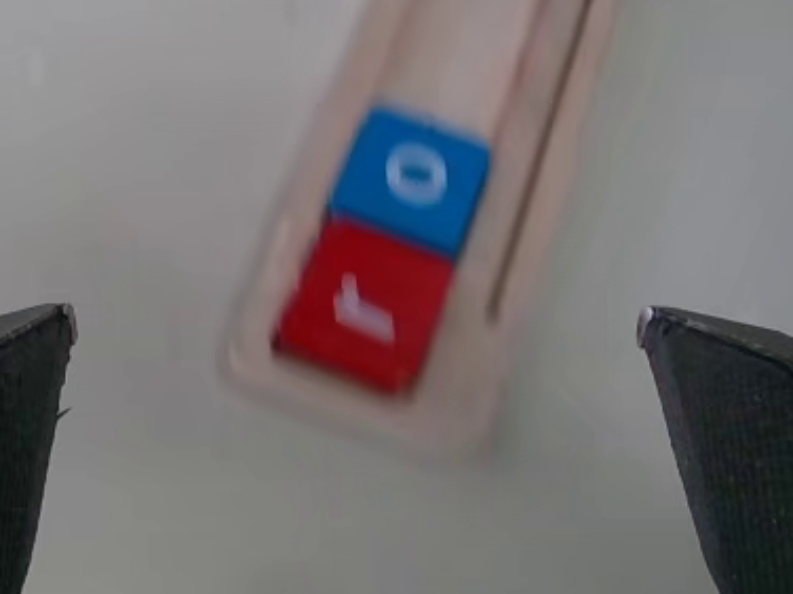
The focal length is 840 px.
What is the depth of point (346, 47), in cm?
21.7
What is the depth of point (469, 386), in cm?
17.8
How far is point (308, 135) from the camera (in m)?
0.205
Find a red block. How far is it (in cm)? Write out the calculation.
Pixel: (359, 319)
Endpoints: (299, 280), (433, 332)
Span in pixels = sqrt((433 - 299)^2 + (332 - 280)^2) = 144 px
True span ≈ 3.1 cm
Depth = focal length * true span / span in pixels = 840 * 3.1 / 144 = 18.1 cm
